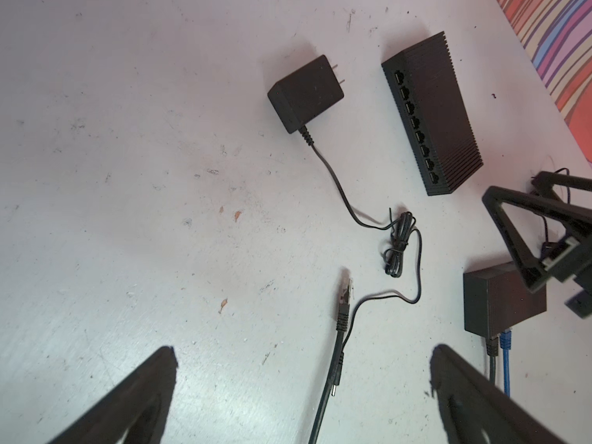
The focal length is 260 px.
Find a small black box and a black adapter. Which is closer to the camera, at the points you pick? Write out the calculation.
Small black box: at (419, 70), depth ≈ 25.2 cm
Black adapter: at (306, 91), depth ≈ 20.0 cm
Compare the depths: 20.0 < 25.2
Closer: black adapter
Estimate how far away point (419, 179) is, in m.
0.292
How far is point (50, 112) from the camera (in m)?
0.154
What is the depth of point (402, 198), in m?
0.280
